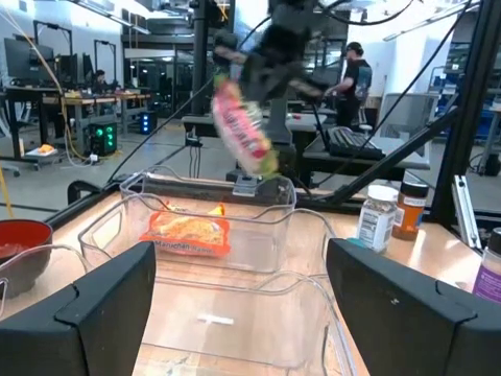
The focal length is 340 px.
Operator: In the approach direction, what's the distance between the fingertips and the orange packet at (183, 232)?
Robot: 0.358 m
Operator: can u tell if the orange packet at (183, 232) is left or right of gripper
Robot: Left
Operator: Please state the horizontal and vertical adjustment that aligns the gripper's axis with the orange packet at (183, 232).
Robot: Left: 0.047 m and down: 0.175 m
